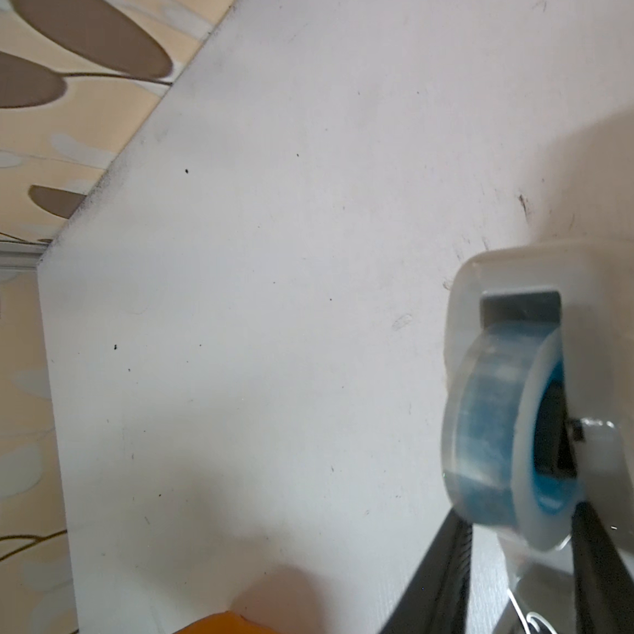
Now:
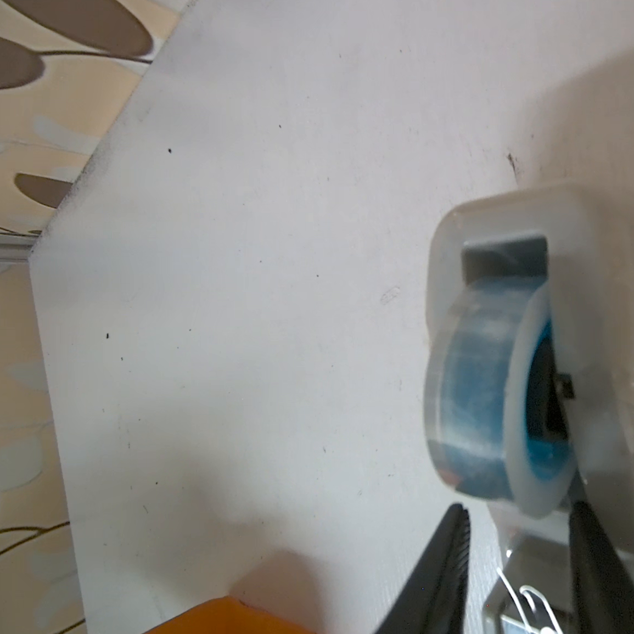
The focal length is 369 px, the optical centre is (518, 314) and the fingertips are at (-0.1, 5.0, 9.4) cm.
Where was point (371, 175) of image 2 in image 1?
[385, 206]
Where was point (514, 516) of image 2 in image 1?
[522, 547]
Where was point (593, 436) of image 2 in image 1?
[600, 475]
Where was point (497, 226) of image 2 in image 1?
[514, 279]
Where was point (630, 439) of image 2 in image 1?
out of view
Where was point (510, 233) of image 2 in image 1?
[526, 286]
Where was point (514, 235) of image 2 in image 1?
[529, 288]
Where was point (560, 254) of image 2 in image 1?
[572, 308]
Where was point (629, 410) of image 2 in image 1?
out of view
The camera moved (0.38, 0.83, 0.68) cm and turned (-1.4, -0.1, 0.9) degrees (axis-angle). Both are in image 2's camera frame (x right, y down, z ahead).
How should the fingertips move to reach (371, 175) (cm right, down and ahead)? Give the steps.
Same point in image 1: (385, 206)
Lens distortion: small
Without the rotation = (385, 206) rotated by (1.4, 0.1, -0.9) degrees = (383, 198)
Disparity in y = 198 − 175 = 23 px
Pixels from centre = 198 − 314 = -116 px
Depth = (focal length × move down − pixels from centre × move ahead) ÷ disparity = (369 × 0.83 − (-116) × 0.68) ÷ 23 = (306.27 − (-78.88)) ÷ 23 = 385.15 ÷ 23 = 16.7 cm
Right of the camera ≈ -6.7 cm
Down from the camera ≈ -5.9 cm
Offset = (right, down, depth) − fingertips = (-6.7, -5.9, 16.7) − (-0.1, 5.0, 9.4) = (-6.6, -10.9, 7.3) cm
Would the fingertips close on that exact spot? no
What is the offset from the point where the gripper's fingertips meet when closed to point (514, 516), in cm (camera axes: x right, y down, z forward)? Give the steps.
Same point in image 1: (522, 547)
Lens distortion: small, but non-square pixels can throw off triangulation
Depth by eye ≈ 10.9 cm
Right of the camera ≈ -0.1 cm
Down from the camera ≈ 5.6 cm
Offset = (right, down, depth) − fingertips = (-0.1, 5.6, 10.9) − (-0.1, 5.0, 9.4) = (0.0, 0.6, 1.5) cm
Would the fingertips close on that exact spot? maybe
